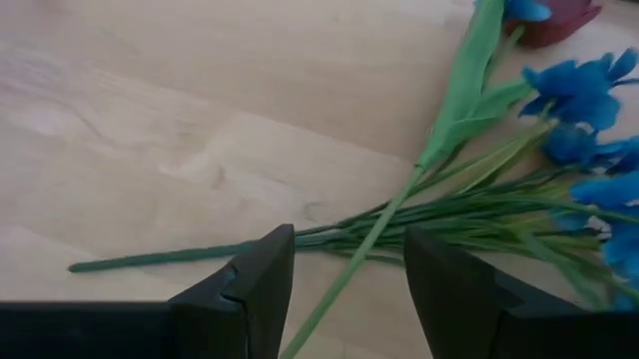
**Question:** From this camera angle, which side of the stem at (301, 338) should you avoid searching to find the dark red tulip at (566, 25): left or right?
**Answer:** left

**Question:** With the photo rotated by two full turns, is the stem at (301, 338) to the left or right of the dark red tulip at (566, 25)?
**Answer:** left

